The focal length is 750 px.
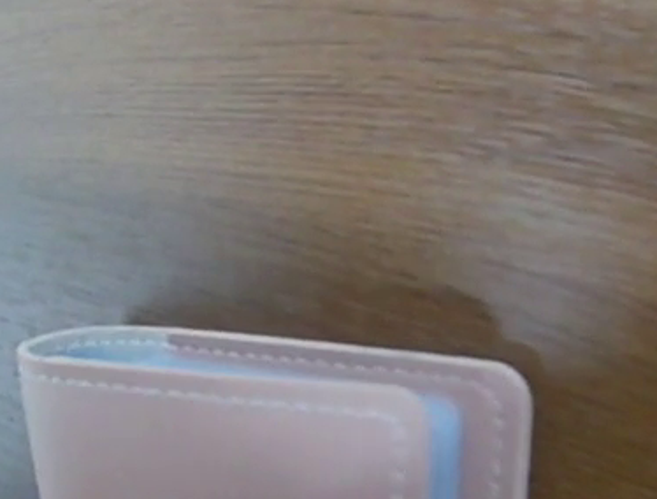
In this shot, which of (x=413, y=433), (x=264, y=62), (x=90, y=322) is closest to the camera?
(x=413, y=433)

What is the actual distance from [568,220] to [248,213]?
46mm

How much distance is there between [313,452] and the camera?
8.3cm

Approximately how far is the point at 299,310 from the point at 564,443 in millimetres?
42

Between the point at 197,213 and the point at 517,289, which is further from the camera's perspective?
the point at 197,213

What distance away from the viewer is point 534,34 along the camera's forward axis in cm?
8.8

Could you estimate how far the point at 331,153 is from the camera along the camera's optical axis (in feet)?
0.337

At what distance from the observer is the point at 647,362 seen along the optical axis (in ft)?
0.278

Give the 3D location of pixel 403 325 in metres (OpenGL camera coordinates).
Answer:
(0.010, -0.010, -0.100)

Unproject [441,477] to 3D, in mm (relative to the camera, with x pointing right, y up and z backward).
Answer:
(13, -26, -81)

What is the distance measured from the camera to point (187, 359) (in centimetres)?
10.3

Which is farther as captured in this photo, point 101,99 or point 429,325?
point 101,99

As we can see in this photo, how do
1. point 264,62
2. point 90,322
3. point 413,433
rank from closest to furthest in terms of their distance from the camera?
point 413,433, point 264,62, point 90,322

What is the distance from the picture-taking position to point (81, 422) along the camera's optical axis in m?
0.096

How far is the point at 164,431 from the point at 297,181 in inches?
1.54

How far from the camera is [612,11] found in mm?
83

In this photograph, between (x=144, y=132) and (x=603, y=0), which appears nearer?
(x=603, y=0)

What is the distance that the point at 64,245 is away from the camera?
0.129 metres

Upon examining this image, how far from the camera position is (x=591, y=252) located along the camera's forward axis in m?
0.087

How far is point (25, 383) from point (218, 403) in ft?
0.111

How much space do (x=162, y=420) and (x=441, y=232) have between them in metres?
0.043

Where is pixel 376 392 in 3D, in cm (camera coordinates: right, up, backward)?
(0.5, -1.6, -8.1)
